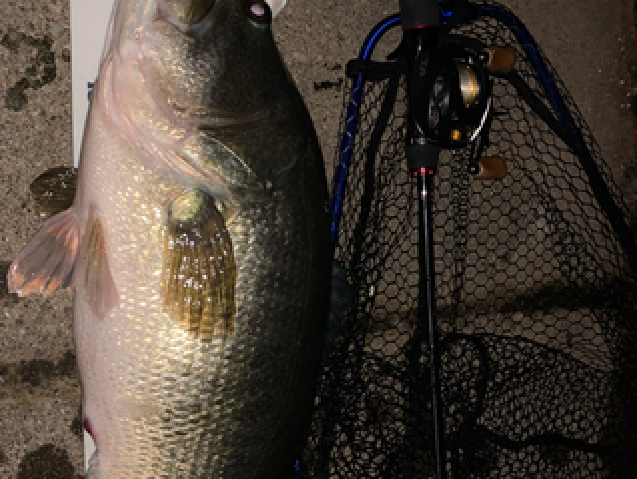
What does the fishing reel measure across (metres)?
0.060m
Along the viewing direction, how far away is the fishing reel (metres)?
0.606m
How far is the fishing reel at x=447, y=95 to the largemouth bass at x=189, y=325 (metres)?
0.265m
